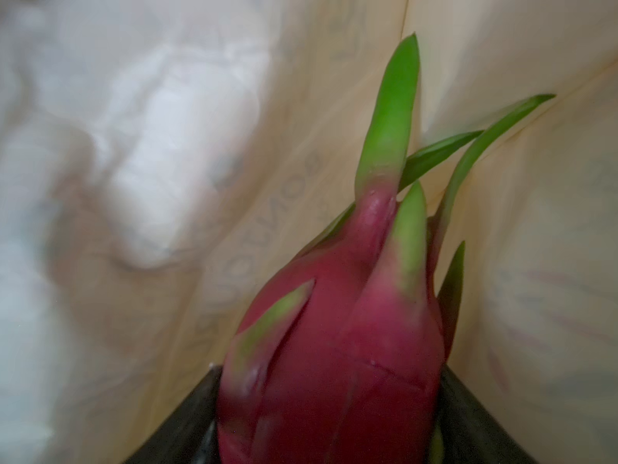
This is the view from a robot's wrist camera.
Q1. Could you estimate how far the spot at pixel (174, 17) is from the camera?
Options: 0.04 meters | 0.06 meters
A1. 0.06 meters

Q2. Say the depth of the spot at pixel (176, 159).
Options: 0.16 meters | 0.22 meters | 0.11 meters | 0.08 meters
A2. 0.08 meters

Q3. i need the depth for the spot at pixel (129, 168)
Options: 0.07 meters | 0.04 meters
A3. 0.07 meters

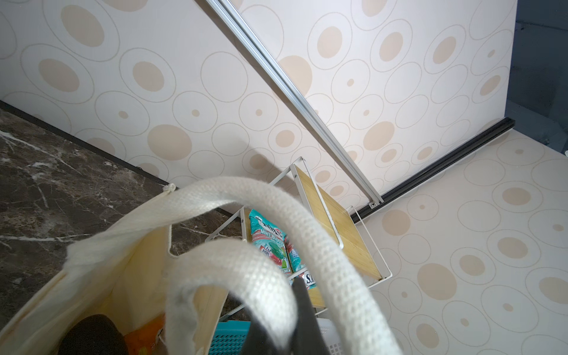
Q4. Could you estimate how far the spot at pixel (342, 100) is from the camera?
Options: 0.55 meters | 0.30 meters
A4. 0.55 meters

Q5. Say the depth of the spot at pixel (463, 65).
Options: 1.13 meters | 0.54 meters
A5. 0.54 meters

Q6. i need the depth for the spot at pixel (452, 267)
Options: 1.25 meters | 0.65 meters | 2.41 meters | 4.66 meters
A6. 0.65 meters

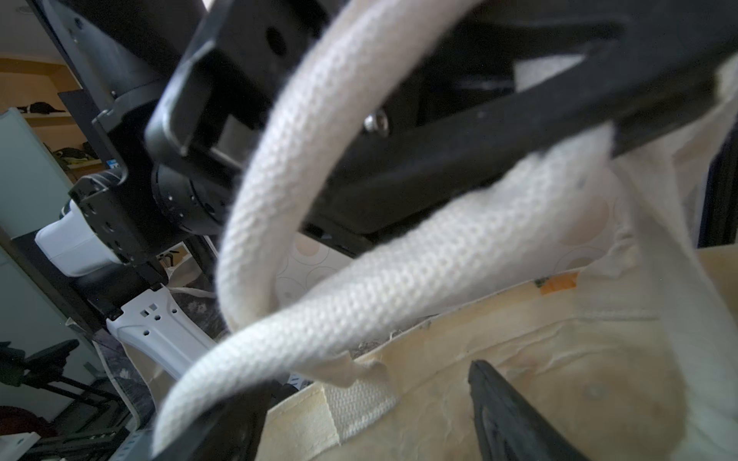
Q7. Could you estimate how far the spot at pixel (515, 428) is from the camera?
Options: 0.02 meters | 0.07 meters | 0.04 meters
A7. 0.07 meters

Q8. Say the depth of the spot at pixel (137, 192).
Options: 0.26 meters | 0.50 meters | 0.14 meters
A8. 0.14 meters

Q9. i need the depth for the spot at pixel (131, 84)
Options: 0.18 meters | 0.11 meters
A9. 0.11 meters

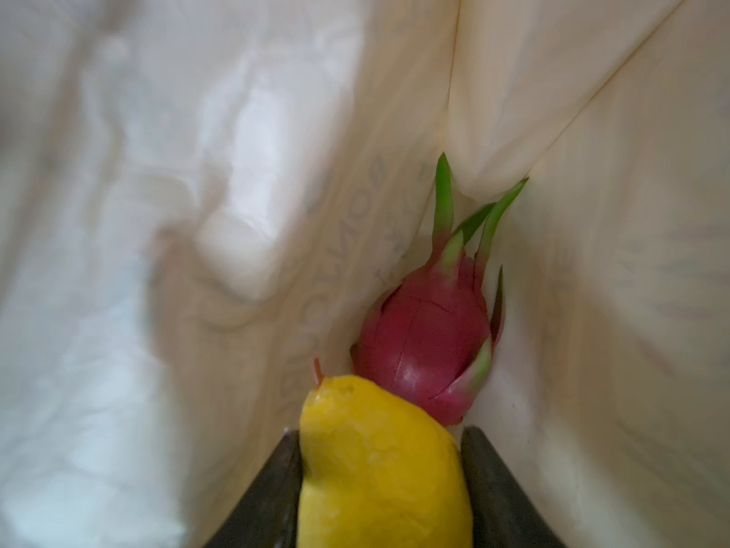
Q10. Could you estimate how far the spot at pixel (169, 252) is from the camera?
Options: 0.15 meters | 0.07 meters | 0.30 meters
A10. 0.07 meters

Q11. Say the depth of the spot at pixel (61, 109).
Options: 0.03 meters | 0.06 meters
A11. 0.06 meters

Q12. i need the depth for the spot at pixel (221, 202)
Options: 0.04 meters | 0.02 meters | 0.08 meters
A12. 0.08 meters

